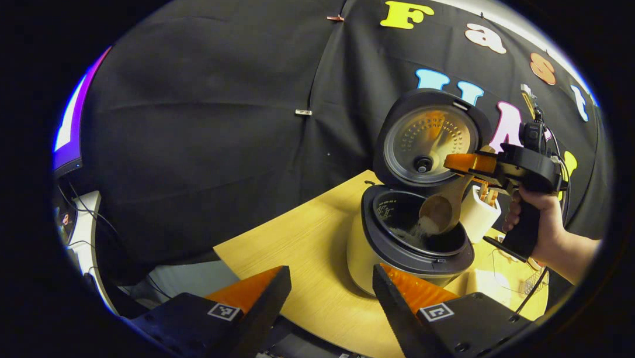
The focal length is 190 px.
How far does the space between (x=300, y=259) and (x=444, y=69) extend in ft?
3.36

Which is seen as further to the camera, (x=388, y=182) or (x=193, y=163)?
(x=193, y=163)

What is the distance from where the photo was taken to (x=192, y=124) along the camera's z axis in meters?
0.52

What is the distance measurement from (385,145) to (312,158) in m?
0.76

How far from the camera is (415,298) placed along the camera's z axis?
0.08 meters

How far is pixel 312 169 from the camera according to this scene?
1.09 m

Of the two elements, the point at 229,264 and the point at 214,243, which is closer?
the point at 229,264

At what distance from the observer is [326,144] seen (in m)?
1.04

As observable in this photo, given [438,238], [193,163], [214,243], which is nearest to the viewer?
[438,238]

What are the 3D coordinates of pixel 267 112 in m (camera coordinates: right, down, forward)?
(-0.230, -0.339, 0.777)

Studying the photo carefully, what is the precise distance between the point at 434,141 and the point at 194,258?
106.1 centimetres

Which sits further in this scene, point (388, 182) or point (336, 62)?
point (336, 62)

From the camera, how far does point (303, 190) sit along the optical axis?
1.15 meters

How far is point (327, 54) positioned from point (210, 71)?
699 mm

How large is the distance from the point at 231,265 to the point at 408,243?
0.29 metres

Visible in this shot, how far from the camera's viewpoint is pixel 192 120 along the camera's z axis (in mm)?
511

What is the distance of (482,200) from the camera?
42.8 cm

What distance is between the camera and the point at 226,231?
0.82m

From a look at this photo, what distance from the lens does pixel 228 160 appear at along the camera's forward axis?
2.324 ft

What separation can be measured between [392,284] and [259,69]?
33.02 inches

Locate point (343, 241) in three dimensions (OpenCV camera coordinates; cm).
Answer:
(5.6, 16.2, 39.9)

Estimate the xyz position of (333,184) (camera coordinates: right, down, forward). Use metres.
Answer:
(0.092, 0.037, 1.087)

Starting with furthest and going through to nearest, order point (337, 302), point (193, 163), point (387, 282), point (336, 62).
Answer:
1. point (336, 62)
2. point (193, 163)
3. point (337, 302)
4. point (387, 282)
